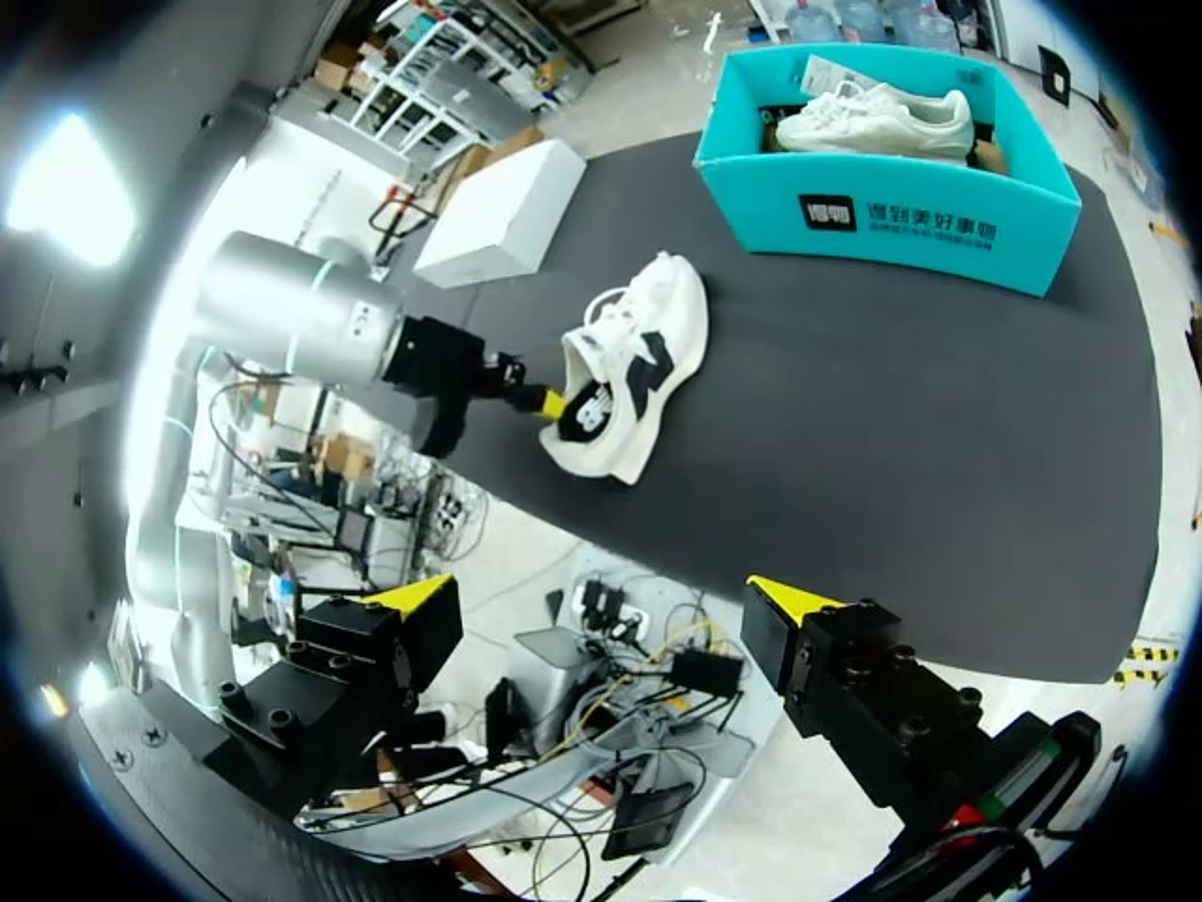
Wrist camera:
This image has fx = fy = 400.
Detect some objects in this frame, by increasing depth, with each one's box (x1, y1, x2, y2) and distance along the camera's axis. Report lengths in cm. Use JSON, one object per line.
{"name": "white box", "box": [413, 139, 586, 288], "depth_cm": 62.7}
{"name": "cardboard box", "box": [323, 434, 374, 481], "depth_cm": 240.0}

